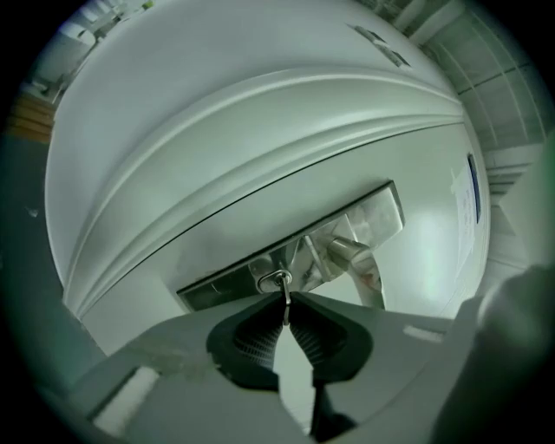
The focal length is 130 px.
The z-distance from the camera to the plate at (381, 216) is 14.1 cm.
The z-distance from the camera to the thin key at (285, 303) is 9.7 cm.
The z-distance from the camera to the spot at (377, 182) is 13.8 cm.
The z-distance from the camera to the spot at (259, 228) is 12.7 cm.
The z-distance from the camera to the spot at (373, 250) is 15.1 cm.
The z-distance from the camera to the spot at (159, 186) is 10.1 cm.
